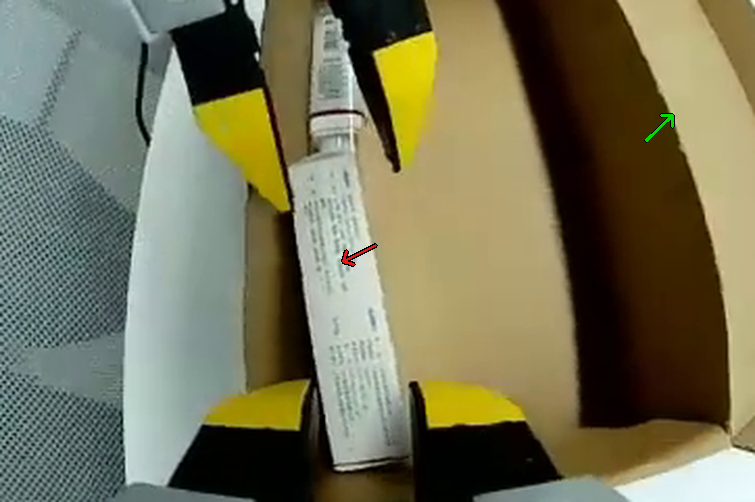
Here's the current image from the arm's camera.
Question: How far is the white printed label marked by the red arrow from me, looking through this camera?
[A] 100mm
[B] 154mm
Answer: [B]

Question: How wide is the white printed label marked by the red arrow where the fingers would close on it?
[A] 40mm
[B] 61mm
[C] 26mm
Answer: [C]

